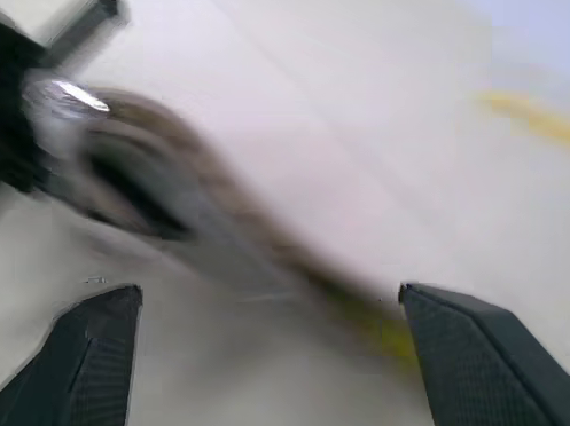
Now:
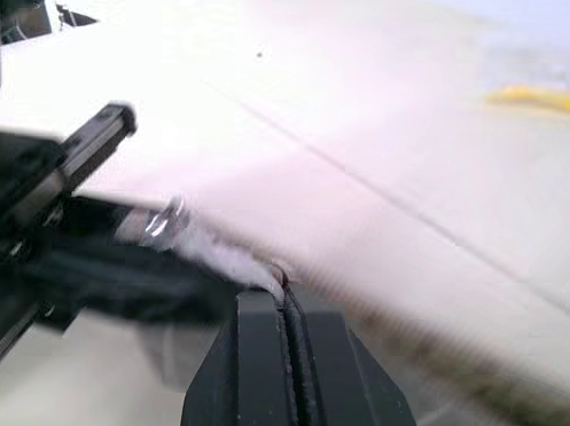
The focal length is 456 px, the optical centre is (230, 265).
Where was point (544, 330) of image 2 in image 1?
hidden
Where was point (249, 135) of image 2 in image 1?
[241, 70]
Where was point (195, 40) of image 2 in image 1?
out of view
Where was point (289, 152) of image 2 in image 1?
[274, 97]
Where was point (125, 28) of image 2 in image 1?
out of view
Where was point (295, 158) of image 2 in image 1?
[277, 104]
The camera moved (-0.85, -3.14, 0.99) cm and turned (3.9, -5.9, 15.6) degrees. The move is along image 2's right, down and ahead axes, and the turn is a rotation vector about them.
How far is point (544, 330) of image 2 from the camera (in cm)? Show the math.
In image 1: hidden, so can't triangulate
Depth by eye ≈ 24.1 cm
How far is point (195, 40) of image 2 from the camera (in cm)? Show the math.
In image 1: out of view, so can't triangulate
Depth by eye ≈ 53.3 cm
